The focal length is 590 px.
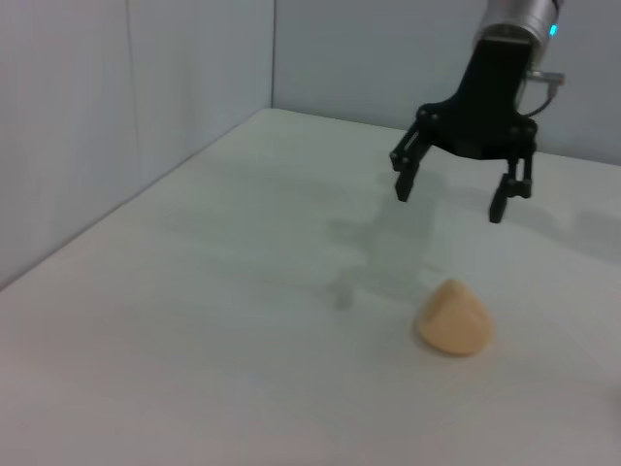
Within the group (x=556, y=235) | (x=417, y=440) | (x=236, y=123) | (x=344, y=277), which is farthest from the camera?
(x=236, y=123)

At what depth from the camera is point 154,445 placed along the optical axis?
37.7cm

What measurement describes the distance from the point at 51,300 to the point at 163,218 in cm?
16.3

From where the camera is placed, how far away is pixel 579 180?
32.52 inches

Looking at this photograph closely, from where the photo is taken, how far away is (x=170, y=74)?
0.667 metres

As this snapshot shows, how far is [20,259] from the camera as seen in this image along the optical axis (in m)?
0.516

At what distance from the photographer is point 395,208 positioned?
0.700m

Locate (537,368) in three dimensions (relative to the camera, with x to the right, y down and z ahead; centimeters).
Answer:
(18.5, 10.6, 47.3)

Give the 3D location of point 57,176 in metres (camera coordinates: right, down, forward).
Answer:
(-0.220, -0.053, 0.533)

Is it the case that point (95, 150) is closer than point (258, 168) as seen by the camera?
Yes

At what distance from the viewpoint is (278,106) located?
978 millimetres

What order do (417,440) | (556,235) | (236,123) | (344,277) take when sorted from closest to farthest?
(417,440), (344,277), (556,235), (236,123)

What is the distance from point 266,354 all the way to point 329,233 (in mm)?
206

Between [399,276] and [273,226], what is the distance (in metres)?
0.149

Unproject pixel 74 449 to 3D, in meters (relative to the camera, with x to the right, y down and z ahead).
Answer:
(-0.142, 0.132, 0.370)

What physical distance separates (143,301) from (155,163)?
0.230 metres

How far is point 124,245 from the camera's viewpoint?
0.578 m

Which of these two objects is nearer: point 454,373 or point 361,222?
point 454,373

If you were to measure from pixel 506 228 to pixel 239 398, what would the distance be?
40.0 centimetres

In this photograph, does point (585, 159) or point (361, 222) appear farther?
point (585, 159)

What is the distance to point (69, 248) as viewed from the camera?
565 millimetres

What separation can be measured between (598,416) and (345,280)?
0.232 m

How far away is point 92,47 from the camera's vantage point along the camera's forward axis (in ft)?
1.747
